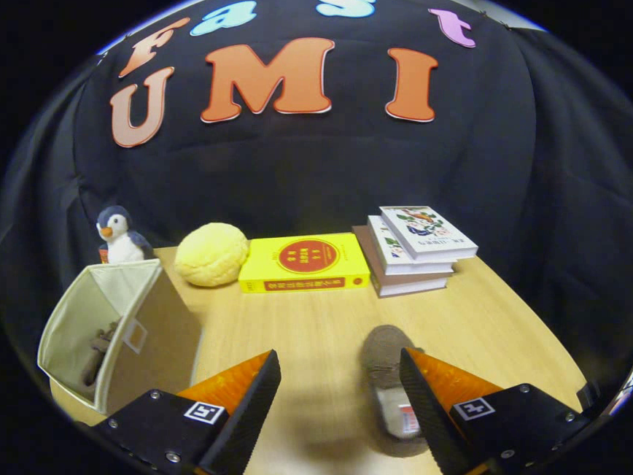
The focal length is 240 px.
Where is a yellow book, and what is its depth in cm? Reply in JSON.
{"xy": [312, 263], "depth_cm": 48.6}
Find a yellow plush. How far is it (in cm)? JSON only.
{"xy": [214, 246], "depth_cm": 41.7}
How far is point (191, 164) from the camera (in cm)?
54.8
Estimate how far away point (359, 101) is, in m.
0.508
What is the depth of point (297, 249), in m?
0.529
